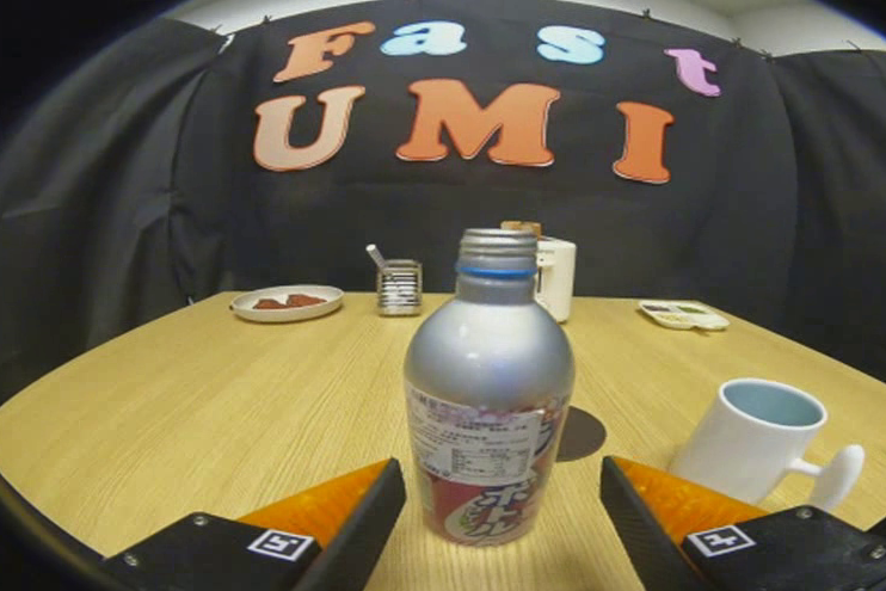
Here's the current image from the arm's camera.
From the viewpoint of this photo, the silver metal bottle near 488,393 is 129 mm away.
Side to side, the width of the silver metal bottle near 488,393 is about 61 mm.
